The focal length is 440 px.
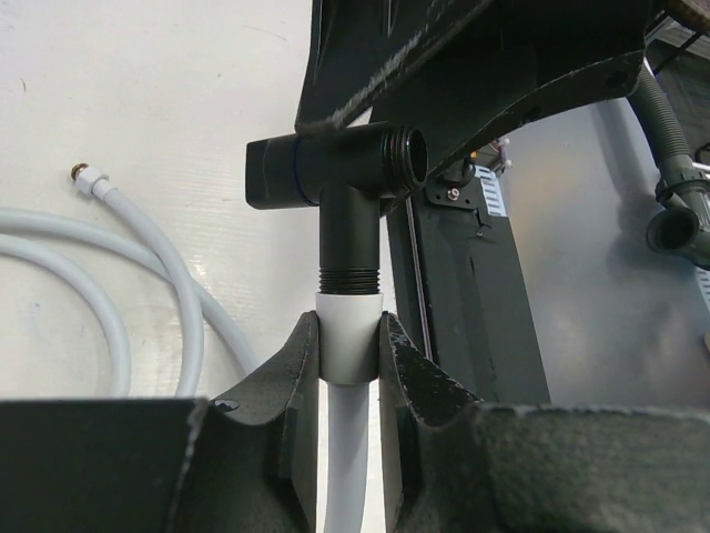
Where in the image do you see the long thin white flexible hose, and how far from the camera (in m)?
(347,478), 0.156 m

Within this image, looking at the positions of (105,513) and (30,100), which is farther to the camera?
(30,100)

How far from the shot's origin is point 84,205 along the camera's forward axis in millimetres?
360

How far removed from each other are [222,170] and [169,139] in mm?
57

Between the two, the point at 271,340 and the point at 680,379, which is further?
the point at 680,379

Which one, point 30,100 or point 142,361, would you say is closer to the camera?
point 142,361

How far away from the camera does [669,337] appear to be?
0.569m

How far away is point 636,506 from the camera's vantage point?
0.097 ft

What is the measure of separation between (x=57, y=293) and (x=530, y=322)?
0.451m

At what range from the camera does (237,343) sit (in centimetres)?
35.7

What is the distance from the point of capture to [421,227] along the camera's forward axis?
483 millimetres

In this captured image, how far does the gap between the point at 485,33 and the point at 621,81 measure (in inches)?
2.26

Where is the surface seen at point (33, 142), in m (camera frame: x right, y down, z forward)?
(-0.274, -0.110, 0.364)

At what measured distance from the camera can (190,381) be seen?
329 millimetres

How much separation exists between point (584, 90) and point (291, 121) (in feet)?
1.179

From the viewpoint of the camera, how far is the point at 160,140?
1.342 ft

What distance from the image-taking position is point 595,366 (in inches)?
19.67

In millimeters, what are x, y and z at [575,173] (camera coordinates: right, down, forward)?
(319, -146, 633)
